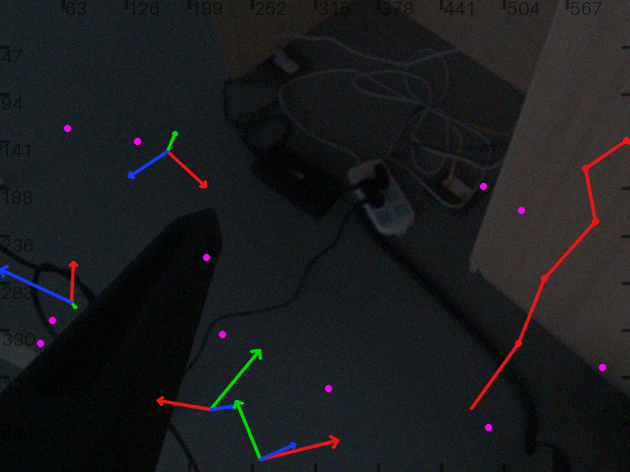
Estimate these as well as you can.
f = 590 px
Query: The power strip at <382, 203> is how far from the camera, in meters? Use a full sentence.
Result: Along the camera's viewing axis, the power strip at <382, 203> is 1.19 m out.
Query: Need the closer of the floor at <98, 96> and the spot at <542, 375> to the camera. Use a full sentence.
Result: Of the two, the floor at <98, 96> and the spot at <542, 375>, the one nearest the camera is the spot at <542, 375>.
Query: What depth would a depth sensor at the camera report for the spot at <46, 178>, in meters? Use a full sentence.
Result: From the viewpoint of this photo, the spot at <46, 178> is 1.27 m away.
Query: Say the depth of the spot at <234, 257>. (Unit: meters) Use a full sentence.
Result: The spot at <234, 257> sits 1.19 m from the camera.
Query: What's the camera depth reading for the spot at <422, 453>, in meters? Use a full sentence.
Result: The depth of the spot at <422, 453> is 1.01 m.
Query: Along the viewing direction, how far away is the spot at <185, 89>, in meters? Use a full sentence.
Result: In camera coordinates, the spot at <185, 89> has a depth of 1.36 m.
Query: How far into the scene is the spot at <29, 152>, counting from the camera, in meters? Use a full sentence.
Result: The camera sees the spot at <29, 152> at a depth of 1.30 m.
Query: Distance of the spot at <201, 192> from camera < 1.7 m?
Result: Yes
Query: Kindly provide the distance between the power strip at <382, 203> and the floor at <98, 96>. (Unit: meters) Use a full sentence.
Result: The 3D distance between the power strip at <382, 203> and the floor at <98, 96> comes to 0.65 m.
